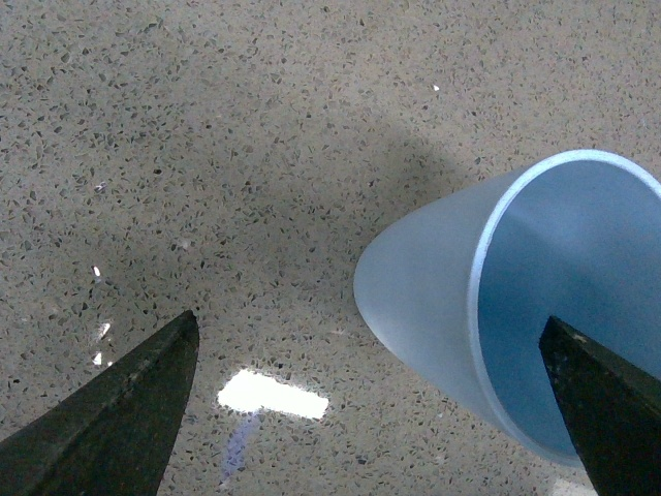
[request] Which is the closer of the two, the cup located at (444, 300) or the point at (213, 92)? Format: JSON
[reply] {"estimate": "cup located at (444, 300)"}
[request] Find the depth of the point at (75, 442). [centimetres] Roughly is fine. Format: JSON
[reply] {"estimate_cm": 6}
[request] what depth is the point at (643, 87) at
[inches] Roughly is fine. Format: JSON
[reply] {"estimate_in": 10}
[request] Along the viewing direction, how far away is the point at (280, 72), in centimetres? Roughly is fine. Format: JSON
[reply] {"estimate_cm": 18}
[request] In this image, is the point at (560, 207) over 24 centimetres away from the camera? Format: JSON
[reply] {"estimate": false}
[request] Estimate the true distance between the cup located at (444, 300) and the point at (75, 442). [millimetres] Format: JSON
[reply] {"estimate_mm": 75}
